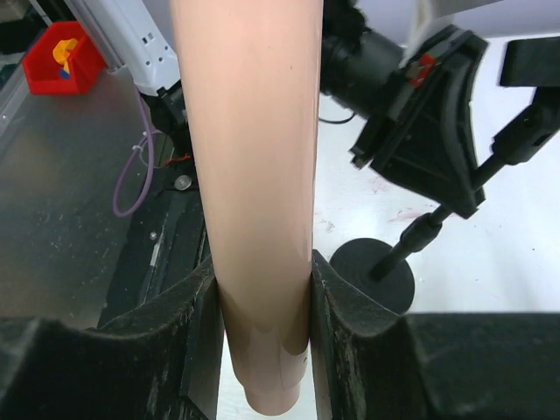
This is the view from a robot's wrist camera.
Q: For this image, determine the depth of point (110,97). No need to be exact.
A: 73 cm
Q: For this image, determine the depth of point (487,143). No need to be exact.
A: 52 cm
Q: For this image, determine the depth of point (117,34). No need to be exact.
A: 42 cm
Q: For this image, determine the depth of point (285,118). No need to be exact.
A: 8 cm
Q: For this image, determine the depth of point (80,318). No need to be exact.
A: 48 cm
